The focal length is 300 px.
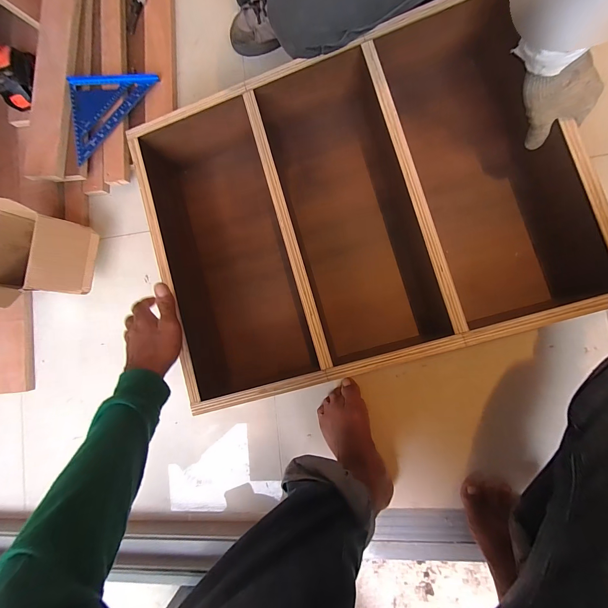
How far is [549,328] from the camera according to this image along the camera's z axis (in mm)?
522

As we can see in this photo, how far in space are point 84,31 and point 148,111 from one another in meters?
0.209

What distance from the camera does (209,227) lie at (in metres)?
0.633

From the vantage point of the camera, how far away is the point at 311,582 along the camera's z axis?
0.921 ft

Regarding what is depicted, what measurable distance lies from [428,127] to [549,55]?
202 millimetres

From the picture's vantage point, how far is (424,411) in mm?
558

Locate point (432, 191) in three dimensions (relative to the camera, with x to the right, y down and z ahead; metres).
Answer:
(0.231, -0.202, 0.544)

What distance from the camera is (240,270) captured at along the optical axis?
0.655m

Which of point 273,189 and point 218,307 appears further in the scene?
point 218,307

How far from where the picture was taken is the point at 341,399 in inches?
21.46

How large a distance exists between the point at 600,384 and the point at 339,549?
336mm

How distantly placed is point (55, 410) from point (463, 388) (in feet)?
2.839

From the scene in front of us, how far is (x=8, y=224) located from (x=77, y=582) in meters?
0.652

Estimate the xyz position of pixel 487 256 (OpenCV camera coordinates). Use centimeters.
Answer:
(32.6, -8.4, 53.6)

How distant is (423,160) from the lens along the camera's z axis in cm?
55.2

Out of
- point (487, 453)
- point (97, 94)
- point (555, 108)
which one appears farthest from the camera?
point (97, 94)

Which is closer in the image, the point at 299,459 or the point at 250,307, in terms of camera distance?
the point at 299,459

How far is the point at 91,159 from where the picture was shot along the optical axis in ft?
2.092

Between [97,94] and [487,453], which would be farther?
[97,94]

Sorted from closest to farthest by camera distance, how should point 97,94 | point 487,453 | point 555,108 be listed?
point 555,108 < point 487,453 < point 97,94

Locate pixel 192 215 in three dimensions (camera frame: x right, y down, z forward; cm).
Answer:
(-22.7, -18.0, 61.6)

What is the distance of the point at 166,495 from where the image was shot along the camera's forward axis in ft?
2.005

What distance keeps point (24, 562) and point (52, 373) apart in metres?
0.577
